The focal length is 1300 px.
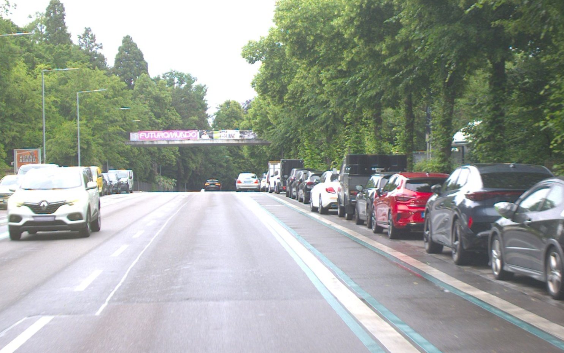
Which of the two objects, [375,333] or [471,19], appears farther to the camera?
[471,19]

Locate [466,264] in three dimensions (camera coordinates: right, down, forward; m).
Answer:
(2.86, 1.35, 20.25)

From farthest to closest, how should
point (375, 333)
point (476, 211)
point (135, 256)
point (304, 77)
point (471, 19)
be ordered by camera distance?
point (304, 77) → point (471, 19) → point (135, 256) → point (476, 211) → point (375, 333)

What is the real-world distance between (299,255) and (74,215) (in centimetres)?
855

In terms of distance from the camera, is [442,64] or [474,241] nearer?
[474,241]

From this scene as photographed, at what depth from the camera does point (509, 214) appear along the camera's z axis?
1694cm

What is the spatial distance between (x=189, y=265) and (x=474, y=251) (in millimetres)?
4392

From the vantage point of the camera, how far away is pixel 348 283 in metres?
17.2

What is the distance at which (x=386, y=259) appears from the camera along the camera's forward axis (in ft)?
69.8

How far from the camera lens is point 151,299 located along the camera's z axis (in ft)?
50.9

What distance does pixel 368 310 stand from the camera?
14315 mm

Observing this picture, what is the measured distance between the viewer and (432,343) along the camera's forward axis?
11459 mm

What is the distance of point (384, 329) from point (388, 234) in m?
16.4

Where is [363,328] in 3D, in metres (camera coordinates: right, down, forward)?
(0.79, 1.45, 12.57)

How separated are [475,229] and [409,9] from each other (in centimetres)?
2085

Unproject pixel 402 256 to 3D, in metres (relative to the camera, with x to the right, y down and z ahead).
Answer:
(2.05, 1.34, 22.16)

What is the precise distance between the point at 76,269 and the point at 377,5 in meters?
21.4

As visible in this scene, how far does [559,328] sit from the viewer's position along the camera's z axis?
40.8 feet

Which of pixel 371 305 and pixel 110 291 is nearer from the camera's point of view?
pixel 371 305

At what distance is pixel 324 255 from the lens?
22.2 metres

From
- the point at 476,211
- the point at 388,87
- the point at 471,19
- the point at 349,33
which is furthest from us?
the point at 388,87

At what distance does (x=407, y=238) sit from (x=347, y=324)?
14.5 meters

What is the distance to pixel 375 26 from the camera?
131 feet
